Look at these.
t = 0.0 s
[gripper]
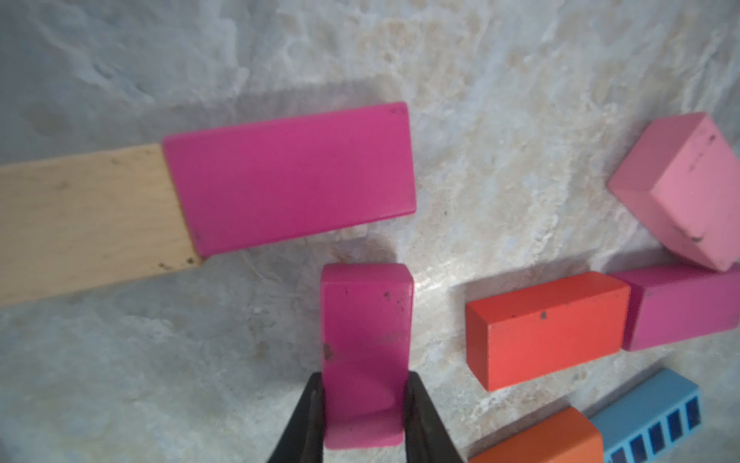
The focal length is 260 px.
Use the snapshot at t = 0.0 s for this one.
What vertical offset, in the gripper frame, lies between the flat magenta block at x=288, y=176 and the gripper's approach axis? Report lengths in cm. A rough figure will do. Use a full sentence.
The TCP, moving up or down in the tool frame to center on the flat magenta block at x=288, y=176, needs to go 7 centimetres up.
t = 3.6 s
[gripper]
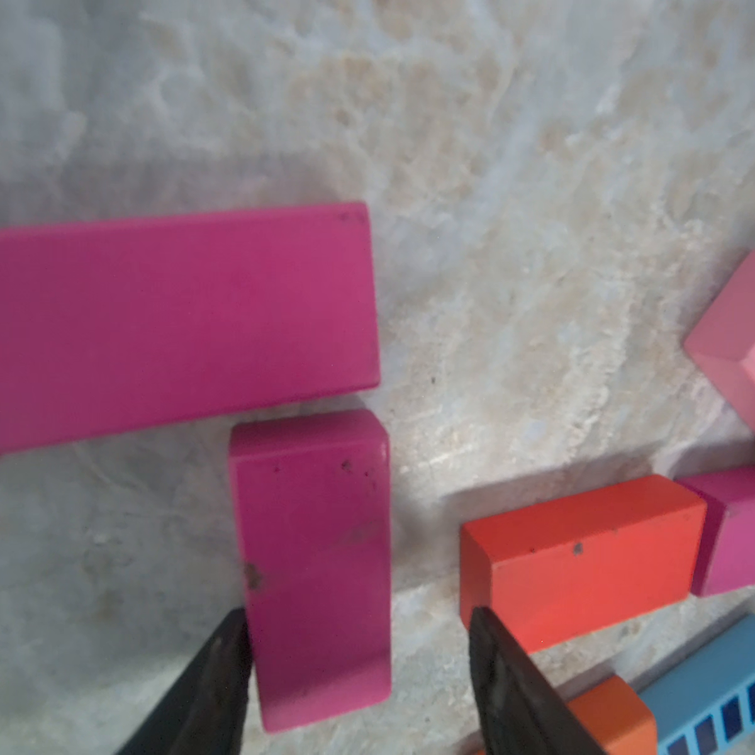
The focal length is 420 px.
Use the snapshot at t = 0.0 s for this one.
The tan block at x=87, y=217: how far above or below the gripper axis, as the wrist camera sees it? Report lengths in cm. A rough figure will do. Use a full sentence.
Seen from the wrist camera, the tan block at x=87, y=217 sits off the gripper axis vertically, at 6 centimetres up.
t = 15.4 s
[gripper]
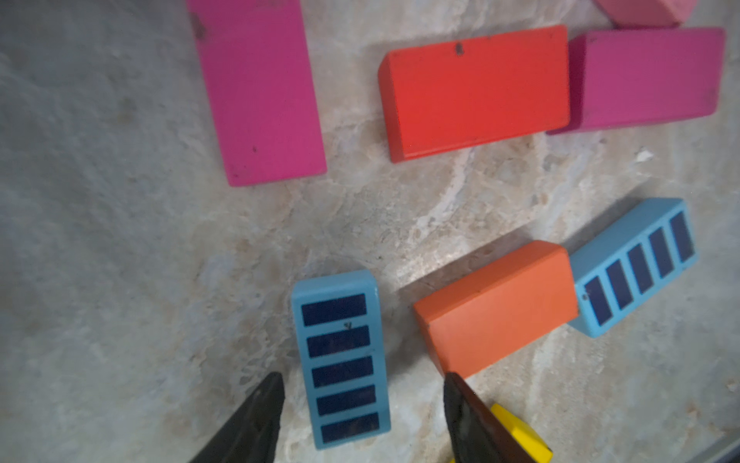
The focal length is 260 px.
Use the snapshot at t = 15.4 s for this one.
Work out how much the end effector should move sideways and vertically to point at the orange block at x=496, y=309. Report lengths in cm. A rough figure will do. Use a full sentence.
The end effector points straight at the orange block at x=496, y=309 after shifting 5 centimetres to the right and 2 centimetres up.
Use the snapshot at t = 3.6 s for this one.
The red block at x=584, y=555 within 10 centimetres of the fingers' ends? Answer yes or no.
Yes.
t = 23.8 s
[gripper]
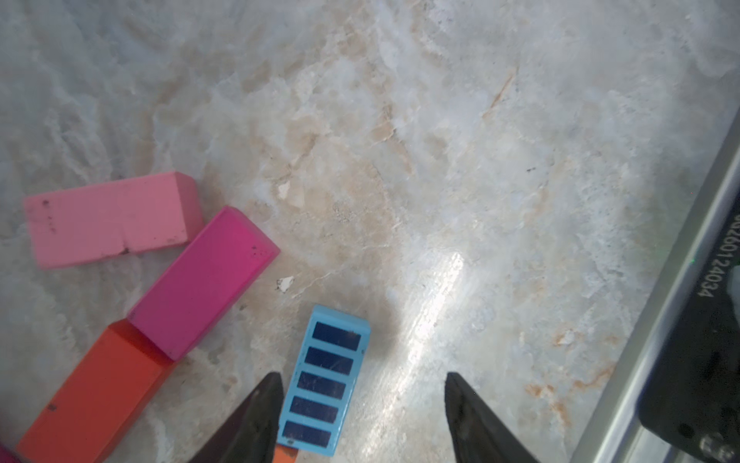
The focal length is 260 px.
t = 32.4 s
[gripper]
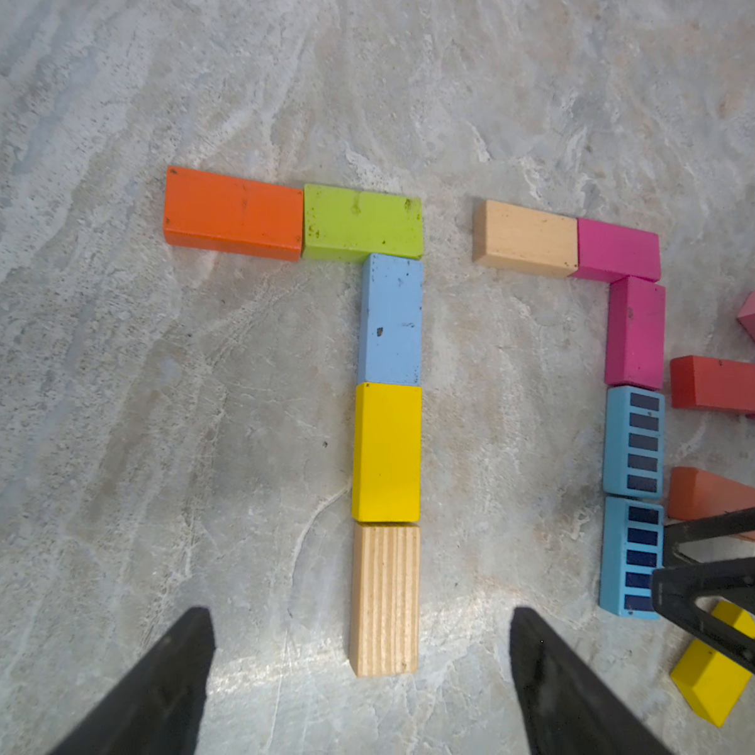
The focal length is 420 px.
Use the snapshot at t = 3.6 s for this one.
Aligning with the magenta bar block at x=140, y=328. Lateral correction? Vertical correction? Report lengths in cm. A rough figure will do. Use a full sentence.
For a straight-on approach to the magenta bar block at x=140, y=328, shift the end effector 3 centimetres to the left and 7 centimetres up.
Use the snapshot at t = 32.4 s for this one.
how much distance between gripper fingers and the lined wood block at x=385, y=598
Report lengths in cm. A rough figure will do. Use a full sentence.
The lined wood block at x=385, y=598 lies roughly 10 centimetres from the fingertips.
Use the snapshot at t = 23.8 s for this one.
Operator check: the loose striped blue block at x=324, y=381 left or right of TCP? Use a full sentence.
The side of the gripper that the loose striped blue block at x=324, y=381 is on is the left.
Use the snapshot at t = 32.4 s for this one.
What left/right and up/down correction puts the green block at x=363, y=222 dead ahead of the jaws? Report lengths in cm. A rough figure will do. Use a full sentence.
In the plane at right angles to the fingers, the tool must move to align with the green block at x=363, y=222 by 0 centimetres to the right and 6 centimetres up.
